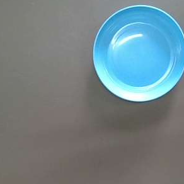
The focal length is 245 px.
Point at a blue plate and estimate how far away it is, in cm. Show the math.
Position in the image: (139, 53)
Edge pixels: (140, 5), (140, 101)
Size in pixels = 101 - 5 = 96 px
Real size ≈ 19.8 cm
Depth = focal length · real size / size in pixels = 245 · 19.8 / 96 = 50.5 cm
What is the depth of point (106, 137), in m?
0.565
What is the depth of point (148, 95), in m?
0.530
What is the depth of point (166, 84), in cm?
52.9
